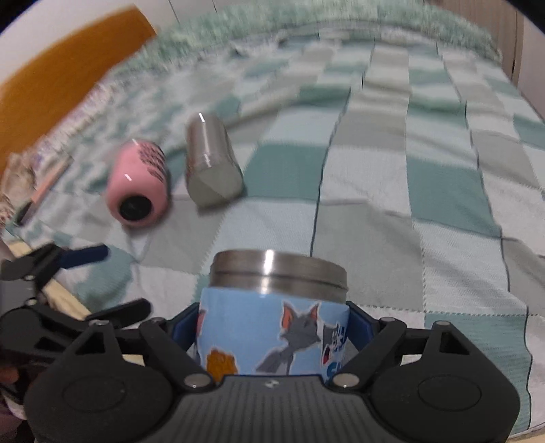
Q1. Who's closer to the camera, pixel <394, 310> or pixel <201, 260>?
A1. pixel <394, 310>

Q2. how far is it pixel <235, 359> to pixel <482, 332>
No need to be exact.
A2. 19 centimeters

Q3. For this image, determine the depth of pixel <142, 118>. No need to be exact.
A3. 58 centimeters

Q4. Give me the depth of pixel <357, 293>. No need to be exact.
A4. 19 centimeters

